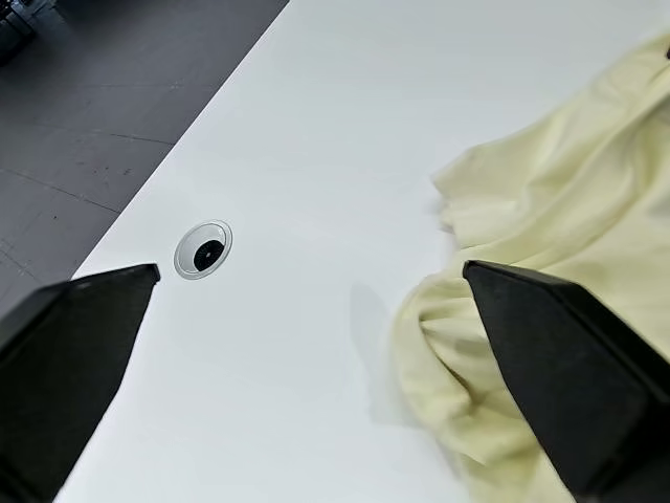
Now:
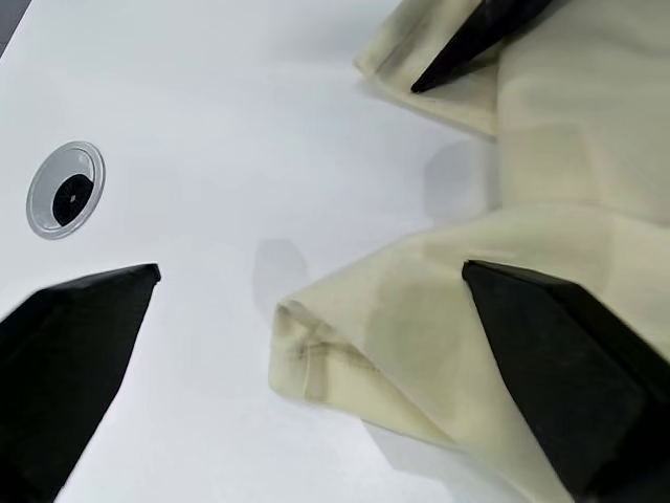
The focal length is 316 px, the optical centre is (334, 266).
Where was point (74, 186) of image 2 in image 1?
[210, 247]
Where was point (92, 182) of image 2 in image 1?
[223, 245]
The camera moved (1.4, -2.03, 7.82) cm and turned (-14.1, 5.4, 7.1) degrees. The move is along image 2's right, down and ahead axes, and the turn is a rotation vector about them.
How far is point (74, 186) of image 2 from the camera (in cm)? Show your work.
In image 1: (210, 247)
Lens distortion: small
Corrected for the turn = (210, 247) rotated by (14.1, -5.4, -7.1) degrees = (161, 183)
Parallax in x = 161 - 74 = 87 px
Pixels from centre = 161 - 334 = -173 px
Depth = (focal length × move right - pixels from centre × move ahead) / parallax = (316 × 1.4 - (-173) × 7.82) / 87 = (442.4 - (-1352.86)) / 87 = 1795.26 / 87 = 20.6 cm
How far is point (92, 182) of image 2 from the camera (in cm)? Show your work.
In image 1: (223, 245)
Lens distortion: small
Corrected for the turn = (223, 245) rotated by (14.1, -5.4, -7.1) degrees = (175, 179)
Parallax in x = 175 - 92 = 83 px
Pixels from centre = 175 - 334 = -159 px
Depth = (focal length × move right - pixels from centre × move ahead) / parallax = (316 × 1.4 - (-159) × 7.82) / 83 = (442.4 - (-1243.38)) / 83 = 1685.78 / 83 = 20.3 cm
